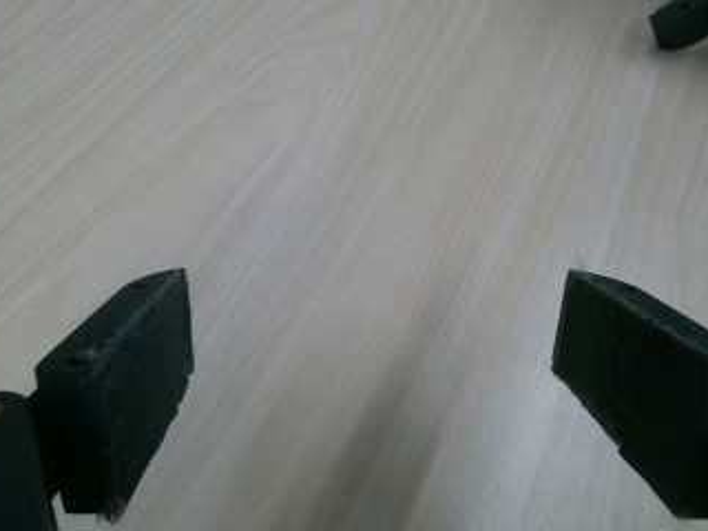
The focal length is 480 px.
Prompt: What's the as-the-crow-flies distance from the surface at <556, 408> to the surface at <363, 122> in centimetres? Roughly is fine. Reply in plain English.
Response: About 12 cm, straight-line.

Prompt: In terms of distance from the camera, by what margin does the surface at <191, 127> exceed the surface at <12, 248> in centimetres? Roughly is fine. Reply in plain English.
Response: About 3 cm further away.

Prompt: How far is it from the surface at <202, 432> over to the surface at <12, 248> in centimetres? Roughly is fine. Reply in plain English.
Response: They're about 9 cm apart.

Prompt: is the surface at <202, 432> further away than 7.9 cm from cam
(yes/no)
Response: Yes.

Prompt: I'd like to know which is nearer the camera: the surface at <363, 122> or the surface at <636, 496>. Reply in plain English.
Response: That would be the surface at <636, 496>.

